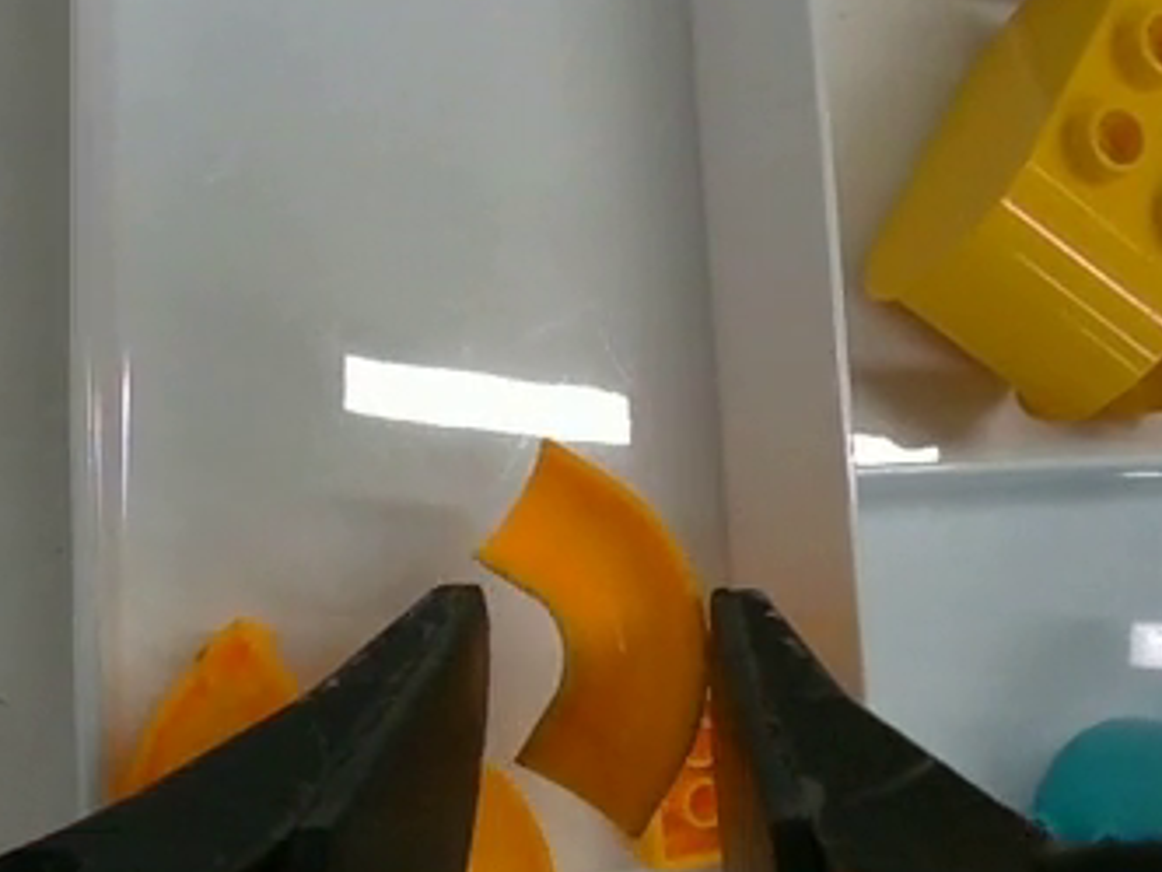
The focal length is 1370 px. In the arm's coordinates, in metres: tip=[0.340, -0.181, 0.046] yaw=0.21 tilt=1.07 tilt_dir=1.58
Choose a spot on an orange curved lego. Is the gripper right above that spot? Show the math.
Orange curved lego: pixel (579, 544)
Spot straight below the gripper: (608, 617)
Gap right in the picture ~ -0.002 m
Gap up in the picture ~ 0.008 m
Picture right, in the arm's axes = (cos(yaw), sin(yaw)) = (cos(0.21), sin(0.21)) = (0.978, 0.208)
Picture up, in the arm's axes = (-sin(yaw), cos(yaw)) = (-0.208, 0.978)
Move = gap right * picture right + gap up * picture up = -0.002 * (0.978, 0.208) + 0.008 * (-0.208, 0.978) = (-0.004, 0.007) m
New position = tip + move = (0.340, -0.181) + (-0.004, 0.007) = (0.336, -0.174) m
Length of the move = sqrt((-0.004)**2 + 0.007**2) = 0.008 m
Lined up (within 0.02 m)? 0.008 < 0.02, so yes
